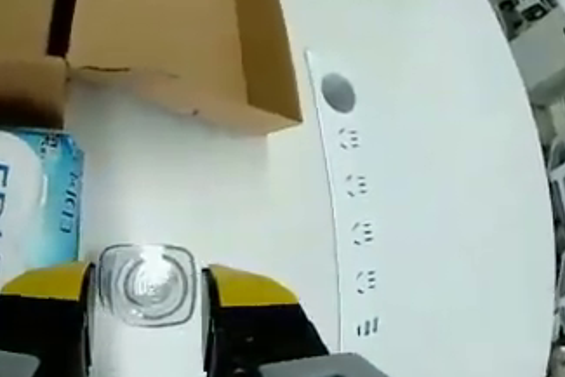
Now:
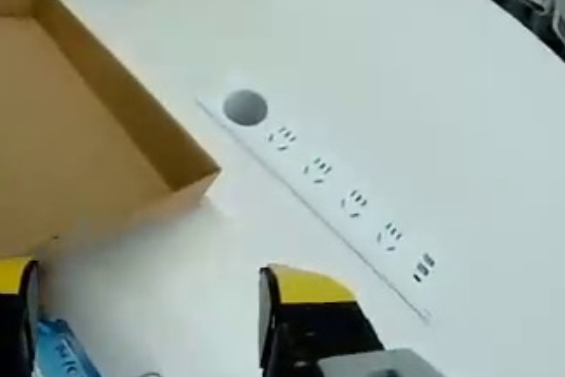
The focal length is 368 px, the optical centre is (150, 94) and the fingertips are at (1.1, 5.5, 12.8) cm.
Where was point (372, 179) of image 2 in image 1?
[386, 224]
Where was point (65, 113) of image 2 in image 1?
out of view
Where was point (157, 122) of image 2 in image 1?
[275, 43]
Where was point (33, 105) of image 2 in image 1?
out of view
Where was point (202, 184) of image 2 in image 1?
[277, 122]
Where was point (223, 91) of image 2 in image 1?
[329, 66]
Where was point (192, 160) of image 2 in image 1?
[284, 95]
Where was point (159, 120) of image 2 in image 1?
[278, 43]
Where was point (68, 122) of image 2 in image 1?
out of view
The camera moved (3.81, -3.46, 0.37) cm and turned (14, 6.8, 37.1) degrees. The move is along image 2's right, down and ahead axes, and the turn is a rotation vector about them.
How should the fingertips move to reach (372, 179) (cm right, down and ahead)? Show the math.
Match in image 1: (386, 224)
Lens distortion: too large to triangulate
Depth by eye: about 26.6 cm
Right of the camera: about 18.9 cm
Down from the camera: about 7.2 cm
From the fingertips = (right, down, depth) - fingertips = (18.9, 7.2, 26.6) - (1.1, 5.5, 12.8) = (17.8, 1.7, 13.8) cm
Between the fingers? no
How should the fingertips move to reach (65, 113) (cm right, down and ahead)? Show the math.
Match in image 1: out of view, so can't triangulate
Depth by eye: about 29.2 cm
Right of the camera: about -6.9 cm
Down from the camera: about 1.5 cm
From the fingertips = (right, down, depth) - fingertips = (-6.9, 1.5, 29.2) - (1.1, 5.5, 12.8) = (-8.0, -4.0, 16.4) cm
Between the fingers? no
